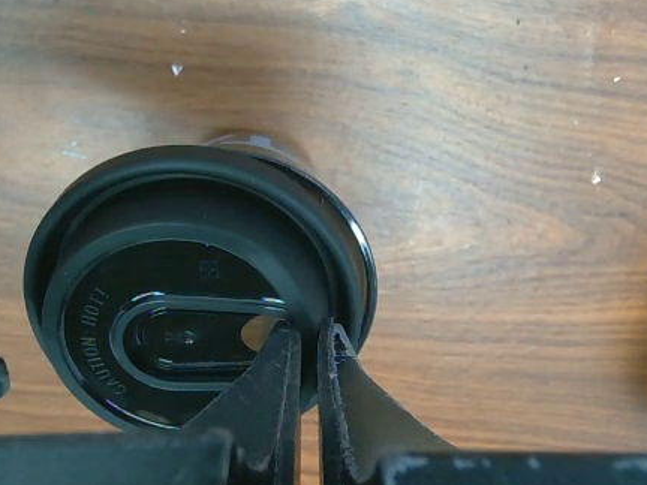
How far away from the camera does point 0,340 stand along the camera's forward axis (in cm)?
28.1

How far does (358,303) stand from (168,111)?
13.9 centimetres

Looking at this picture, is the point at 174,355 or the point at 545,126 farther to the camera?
the point at 545,126

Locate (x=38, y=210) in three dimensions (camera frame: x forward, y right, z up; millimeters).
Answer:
(259, -126, 14)

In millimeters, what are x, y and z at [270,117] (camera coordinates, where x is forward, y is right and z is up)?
(250, -22, 52)

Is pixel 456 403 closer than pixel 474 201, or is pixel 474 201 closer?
pixel 474 201

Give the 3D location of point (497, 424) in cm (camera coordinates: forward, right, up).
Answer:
(31.7, 9.5, -9.9)

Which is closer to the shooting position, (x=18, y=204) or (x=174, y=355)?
(x=174, y=355)

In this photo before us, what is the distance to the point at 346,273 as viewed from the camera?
147 millimetres

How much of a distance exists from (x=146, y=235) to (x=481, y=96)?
0.565 feet

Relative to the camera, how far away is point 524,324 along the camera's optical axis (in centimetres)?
29.5

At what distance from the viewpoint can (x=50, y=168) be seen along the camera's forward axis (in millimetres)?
252

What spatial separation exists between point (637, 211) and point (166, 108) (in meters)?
0.22

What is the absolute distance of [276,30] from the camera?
237mm

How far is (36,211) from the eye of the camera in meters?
0.26

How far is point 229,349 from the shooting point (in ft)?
0.49

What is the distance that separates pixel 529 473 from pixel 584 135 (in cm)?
25.8

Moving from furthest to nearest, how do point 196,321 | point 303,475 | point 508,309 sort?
point 303,475 > point 508,309 > point 196,321

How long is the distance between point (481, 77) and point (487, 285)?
0.321ft

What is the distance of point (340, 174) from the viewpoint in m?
0.26

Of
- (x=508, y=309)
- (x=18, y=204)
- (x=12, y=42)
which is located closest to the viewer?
(x=12, y=42)

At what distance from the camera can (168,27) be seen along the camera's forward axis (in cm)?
23.4
